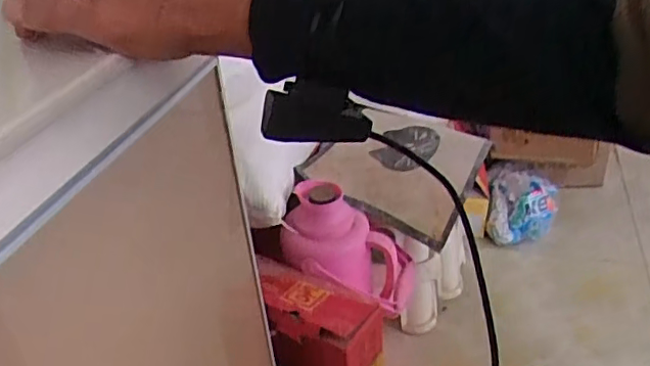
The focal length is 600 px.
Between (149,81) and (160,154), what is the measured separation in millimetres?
291

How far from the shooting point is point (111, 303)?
0.801 m

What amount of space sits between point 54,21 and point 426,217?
74.7 cm

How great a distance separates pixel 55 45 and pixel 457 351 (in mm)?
917

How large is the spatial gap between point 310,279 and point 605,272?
721 millimetres

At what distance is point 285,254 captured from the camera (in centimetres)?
91.6

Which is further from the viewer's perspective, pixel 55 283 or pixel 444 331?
pixel 444 331

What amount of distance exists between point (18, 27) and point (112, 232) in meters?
0.425

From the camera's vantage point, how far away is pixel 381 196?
3.228 ft

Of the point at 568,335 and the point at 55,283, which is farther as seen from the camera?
the point at 568,335

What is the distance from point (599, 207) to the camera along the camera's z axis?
142.2 centimetres

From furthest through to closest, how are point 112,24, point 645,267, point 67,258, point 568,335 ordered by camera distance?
1. point 645,267
2. point 568,335
3. point 67,258
4. point 112,24

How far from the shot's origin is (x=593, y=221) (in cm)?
138.2

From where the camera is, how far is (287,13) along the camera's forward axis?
1.221 feet

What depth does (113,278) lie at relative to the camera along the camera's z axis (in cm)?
78.2

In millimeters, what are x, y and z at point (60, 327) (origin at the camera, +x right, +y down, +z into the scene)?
(-345, 189, 779)

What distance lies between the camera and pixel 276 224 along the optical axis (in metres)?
0.925

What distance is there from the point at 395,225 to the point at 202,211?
340 millimetres

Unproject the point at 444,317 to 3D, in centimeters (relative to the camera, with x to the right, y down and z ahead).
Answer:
(23.0, 26.0, 115.5)

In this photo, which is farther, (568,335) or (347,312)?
(568,335)

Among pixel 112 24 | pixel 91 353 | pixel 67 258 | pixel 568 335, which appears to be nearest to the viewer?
pixel 112 24

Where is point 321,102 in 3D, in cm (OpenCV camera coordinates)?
(-0.2, -5.3, 39.2)

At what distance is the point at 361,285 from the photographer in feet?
3.153
